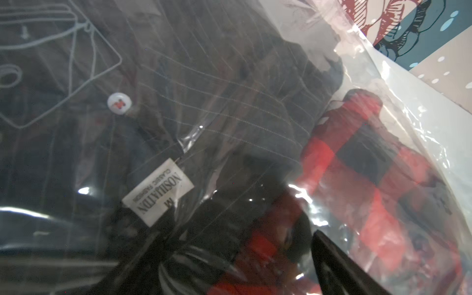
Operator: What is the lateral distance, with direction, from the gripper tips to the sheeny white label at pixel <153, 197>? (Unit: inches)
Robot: Something like 1.7 in to the left.
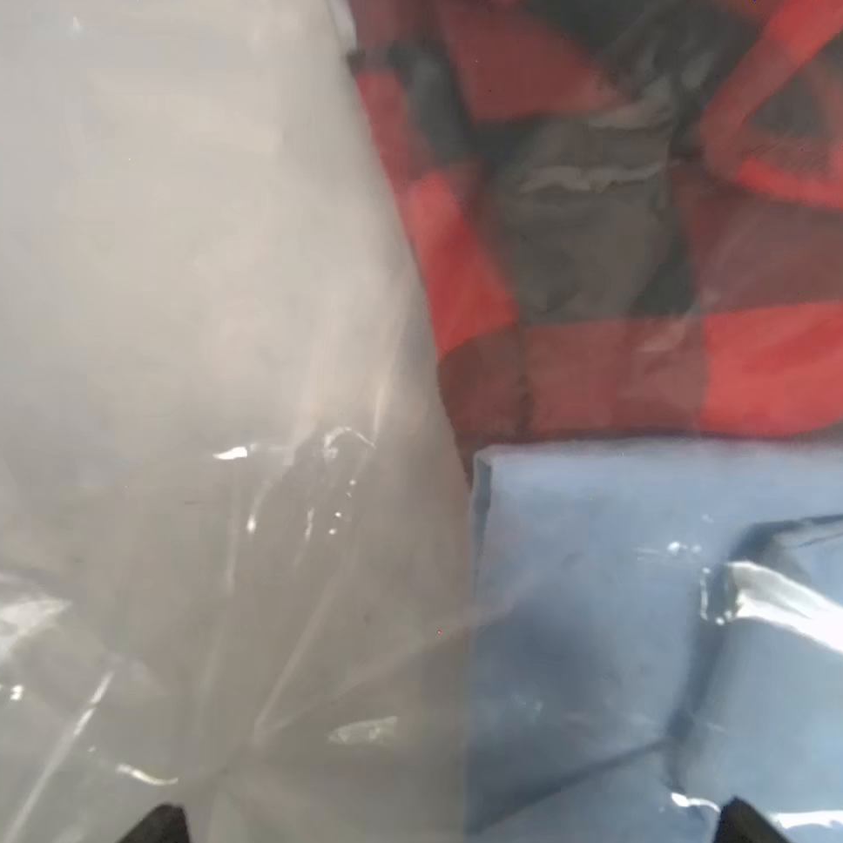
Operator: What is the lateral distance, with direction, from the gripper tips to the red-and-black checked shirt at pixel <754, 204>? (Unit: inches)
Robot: Something like 2.4 in to the right.
